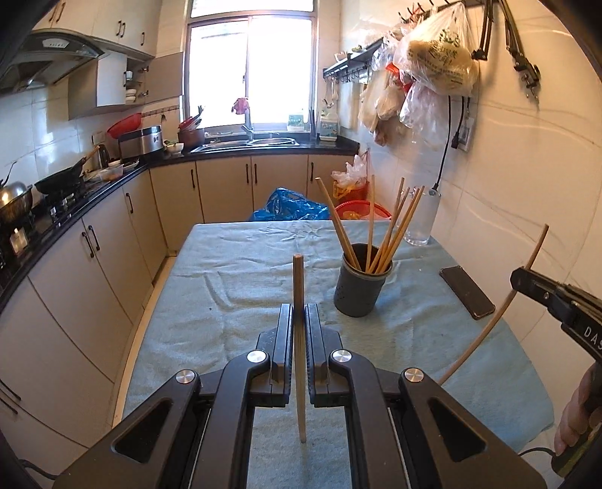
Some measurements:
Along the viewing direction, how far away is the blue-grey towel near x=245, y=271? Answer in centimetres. 46.4 cm
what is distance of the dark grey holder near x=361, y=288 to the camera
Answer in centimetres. 33.8 cm
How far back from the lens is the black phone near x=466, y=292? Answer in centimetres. 41.4 cm
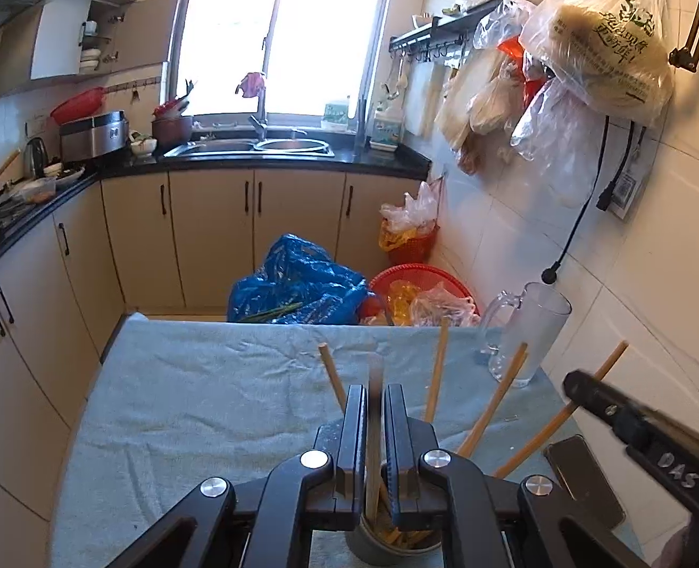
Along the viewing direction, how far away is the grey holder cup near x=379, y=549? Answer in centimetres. 18.4 cm
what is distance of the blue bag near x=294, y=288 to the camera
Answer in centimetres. 81.5 cm
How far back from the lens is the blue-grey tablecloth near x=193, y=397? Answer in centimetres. 36.3 cm
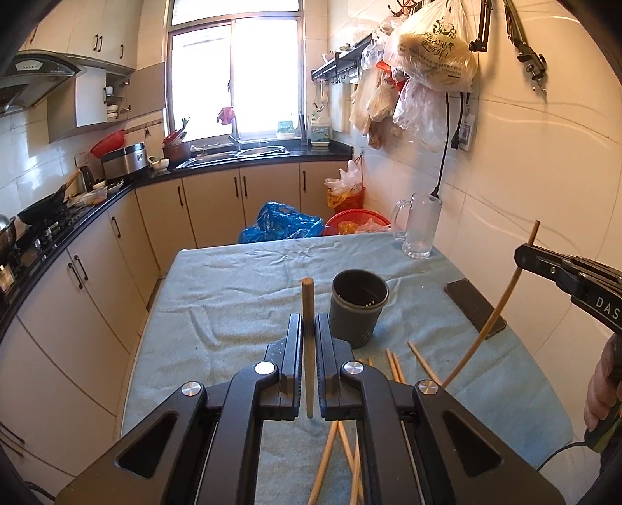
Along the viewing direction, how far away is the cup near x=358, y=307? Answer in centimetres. 29.5 cm
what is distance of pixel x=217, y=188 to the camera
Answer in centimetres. 134.5 cm
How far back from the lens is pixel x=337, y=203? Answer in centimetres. 129.6 cm
